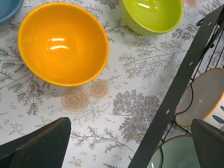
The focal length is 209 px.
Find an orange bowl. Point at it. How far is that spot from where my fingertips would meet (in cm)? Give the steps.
Where the fingertips would meet: at (130, 123), depth: about 14.9 cm
Orange bowl: at (63, 43), depth: about 29.2 cm
Ahead = object depth - fingertip depth = 29.2 - 14.9 = 14.3 cm
Right of the fingertips: about -9.6 cm
Down from the fingertips: about -9.5 cm
Straight-line distance = sqrt(ahead^2 + right^2 + down^2) = sqrt(14.3^2 + (-9.6)^2 + (-9.5)^2) = 19.7 cm
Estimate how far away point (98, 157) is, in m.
0.318
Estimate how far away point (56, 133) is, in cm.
12.4
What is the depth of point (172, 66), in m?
0.397
